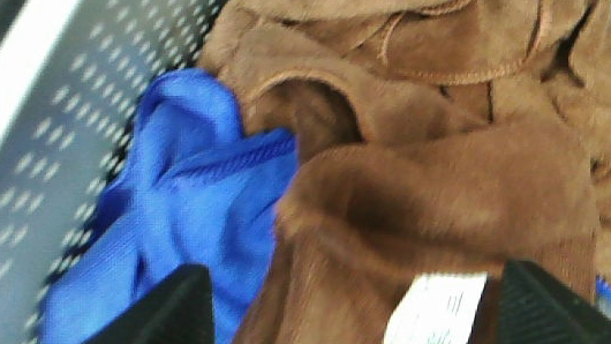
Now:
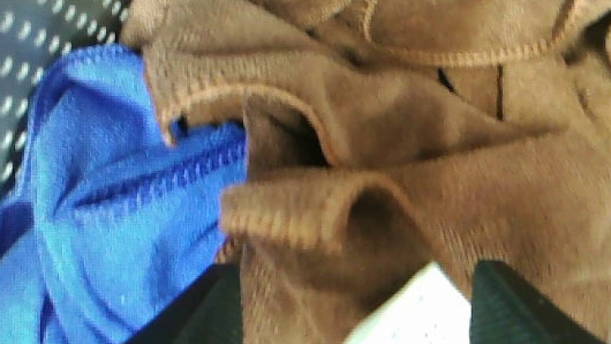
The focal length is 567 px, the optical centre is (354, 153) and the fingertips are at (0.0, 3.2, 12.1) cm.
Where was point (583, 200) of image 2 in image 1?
[557, 166]
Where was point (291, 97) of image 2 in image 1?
[337, 78]
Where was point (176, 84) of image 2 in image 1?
[258, 73]
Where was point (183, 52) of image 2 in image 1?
[260, 55]
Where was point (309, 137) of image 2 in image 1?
[343, 130]
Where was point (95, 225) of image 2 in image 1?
[188, 190]
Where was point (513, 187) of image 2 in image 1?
[502, 157]
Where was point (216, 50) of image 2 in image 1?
[282, 54]
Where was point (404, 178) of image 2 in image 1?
[418, 152]
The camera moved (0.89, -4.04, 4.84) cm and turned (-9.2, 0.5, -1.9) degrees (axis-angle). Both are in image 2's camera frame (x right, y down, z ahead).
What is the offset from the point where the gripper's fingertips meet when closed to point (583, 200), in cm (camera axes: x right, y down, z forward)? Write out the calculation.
Match in image 1: (557, 166)
Lens distortion: small
Without the rotation = (557, 166) rotated by (9.2, -0.5, 1.9) degrees = (554, 81)
Shift in y = 81 - 200 = -119 px
Pixels from centre = 81 - 153 = -72 px
Depth = (focal length × move down - pixels from centre × move ahead) / shift = (567 × (-4.04) - (-72) × 4.84) / (-119) = (-2290.68 - (-348.48)) / (-119) = -1942.2 / (-119) = 16.3 cm
Right of the camera = (x - centre x) × depth / focal length = (583 - 354) × 16.3 / 567 = 6.6 cm
Down from the camera = (y - centre y) × depth / focal length = (200 - 153) × 16.3 / 567 = 1.4 cm
From the fingertips = (right, down, depth) - fingertips = (6.6, 1.4, 16.3) - (0.0, 3.2, 12.1) = (6.6, -1.8, 4.2) cm
Between the fingers? no
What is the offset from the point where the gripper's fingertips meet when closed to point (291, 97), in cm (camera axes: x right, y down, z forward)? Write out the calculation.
Match in image 1: (337, 78)
Lens distortion: small
Without the rotation = (337, 78) rotated by (9.2, -0.5, 1.9) degrees = (335, -18)
Shift in y = -18 - 97 = -115 px
Pixels from centre = -18 - 153 = -171 px
Depth = (focal length × move down - pixels from centre × move ahead) / shift = (567 × (-4.04) - (-171) × 4.84) / (-115) = (-2290.68 - (-827.64)) / (-115) = -1463.04 / (-115) = 12.7 cm
Right of the camera = (x - centre x) × depth / focal length = (291 - 354) × 12.7 / 567 = -1.4 cm
Down from the camera = (y - centre y) × depth / focal length = (97 - 153) × 12.7 / 567 = -1.3 cm
From the fingertips = (right, down, depth) - fingertips = (-1.4, -1.3, 12.7) - (0.0, 3.2, 12.1) = (-1.4, -4.5, 0.6) cm
Between the fingers? no
